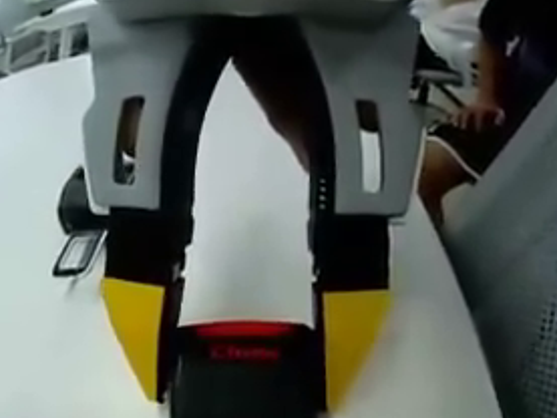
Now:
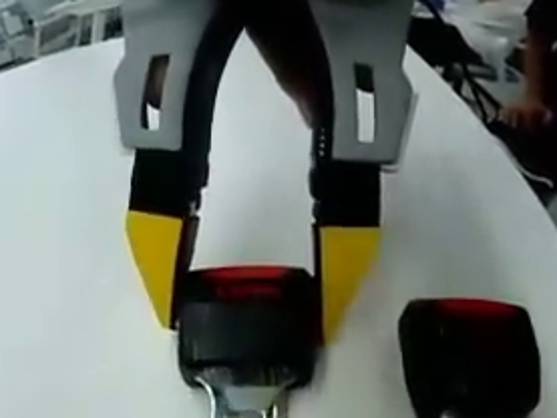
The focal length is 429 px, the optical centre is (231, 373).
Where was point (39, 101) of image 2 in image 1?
out of view
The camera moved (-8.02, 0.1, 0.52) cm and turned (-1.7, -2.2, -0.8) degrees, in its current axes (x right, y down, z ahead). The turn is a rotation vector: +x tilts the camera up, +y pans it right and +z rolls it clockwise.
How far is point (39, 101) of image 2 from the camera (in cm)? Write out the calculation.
In image 1: out of view, so can't triangulate
Estimated depth ≈ 35.6 cm
